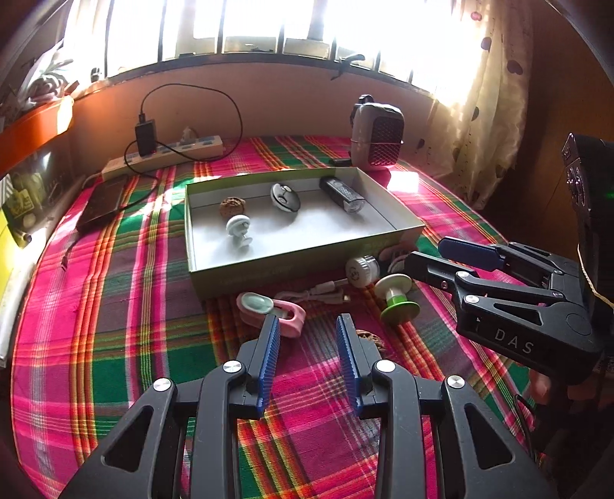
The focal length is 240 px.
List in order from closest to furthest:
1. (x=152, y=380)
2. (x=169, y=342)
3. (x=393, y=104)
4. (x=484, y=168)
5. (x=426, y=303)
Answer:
1. (x=152, y=380)
2. (x=169, y=342)
3. (x=426, y=303)
4. (x=393, y=104)
5. (x=484, y=168)

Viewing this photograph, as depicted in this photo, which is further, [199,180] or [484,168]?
[484,168]

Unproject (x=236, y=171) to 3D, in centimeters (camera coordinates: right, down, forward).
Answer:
(-11.6, -14.8, 35.8)

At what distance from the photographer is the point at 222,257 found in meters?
0.213

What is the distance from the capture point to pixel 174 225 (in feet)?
0.787

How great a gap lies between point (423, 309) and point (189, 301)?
0.684ft

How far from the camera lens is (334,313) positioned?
188mm

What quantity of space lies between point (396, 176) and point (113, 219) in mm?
496

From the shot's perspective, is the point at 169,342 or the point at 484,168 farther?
the point at 484,168

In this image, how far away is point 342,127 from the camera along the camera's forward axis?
57.6cm

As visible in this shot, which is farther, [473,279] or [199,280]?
[199,280]

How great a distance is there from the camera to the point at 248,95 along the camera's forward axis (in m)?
0.435

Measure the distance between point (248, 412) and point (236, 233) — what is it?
0.184 meters

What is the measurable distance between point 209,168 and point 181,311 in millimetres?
276

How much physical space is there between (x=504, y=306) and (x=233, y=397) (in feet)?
0.378

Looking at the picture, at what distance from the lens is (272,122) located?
0.505m

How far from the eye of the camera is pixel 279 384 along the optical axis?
0.142m

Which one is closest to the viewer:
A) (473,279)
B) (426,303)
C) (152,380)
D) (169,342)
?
(473,279)

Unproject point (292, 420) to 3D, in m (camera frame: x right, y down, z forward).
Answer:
(-0.009, 0.100, 0.125)

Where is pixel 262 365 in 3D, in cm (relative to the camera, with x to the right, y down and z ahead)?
(-1.6, 3.8, 7.9)

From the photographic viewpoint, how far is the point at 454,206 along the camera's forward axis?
38.2 cm

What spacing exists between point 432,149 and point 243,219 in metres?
0.765

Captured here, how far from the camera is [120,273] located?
18.4 centimetres
